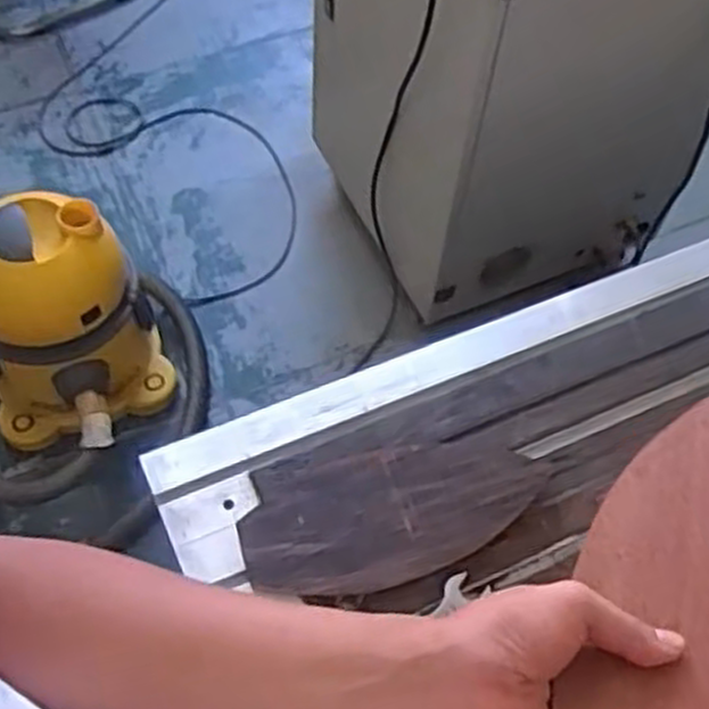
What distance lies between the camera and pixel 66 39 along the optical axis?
7.462ft

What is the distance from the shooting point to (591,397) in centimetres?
90.2

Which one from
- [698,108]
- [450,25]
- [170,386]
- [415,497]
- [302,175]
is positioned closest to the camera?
[415,497]

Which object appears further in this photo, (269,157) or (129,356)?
(269,157)

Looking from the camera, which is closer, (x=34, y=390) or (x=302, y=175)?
(x=34, y=390)

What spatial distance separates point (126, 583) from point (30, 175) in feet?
5.998

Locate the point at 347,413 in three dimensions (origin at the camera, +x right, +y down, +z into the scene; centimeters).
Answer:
(-0.7, 5.9, 88.5)

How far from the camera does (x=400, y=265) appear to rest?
68.70 inches

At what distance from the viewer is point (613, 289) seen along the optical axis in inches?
38.82

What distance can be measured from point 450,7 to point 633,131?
0.478 m

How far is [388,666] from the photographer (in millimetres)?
387

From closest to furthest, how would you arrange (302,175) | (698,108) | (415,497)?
(415,497) → (698,108) → (302,175)

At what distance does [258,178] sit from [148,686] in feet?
5.797

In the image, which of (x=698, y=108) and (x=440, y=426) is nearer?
(x=440, y=426)

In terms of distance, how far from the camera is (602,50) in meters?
1.373

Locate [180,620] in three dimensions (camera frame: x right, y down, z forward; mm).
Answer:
(-79, 122, 404)

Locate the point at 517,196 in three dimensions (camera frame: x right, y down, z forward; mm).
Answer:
(305, -296, 1670)

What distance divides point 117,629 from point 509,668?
176mm

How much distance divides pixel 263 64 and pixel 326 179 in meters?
0.385

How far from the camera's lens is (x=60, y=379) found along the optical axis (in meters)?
1.551

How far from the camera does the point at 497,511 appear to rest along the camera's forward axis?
812 mm

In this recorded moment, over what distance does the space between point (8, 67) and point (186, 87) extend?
0.453 metres

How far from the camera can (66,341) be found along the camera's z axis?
57.57 inches
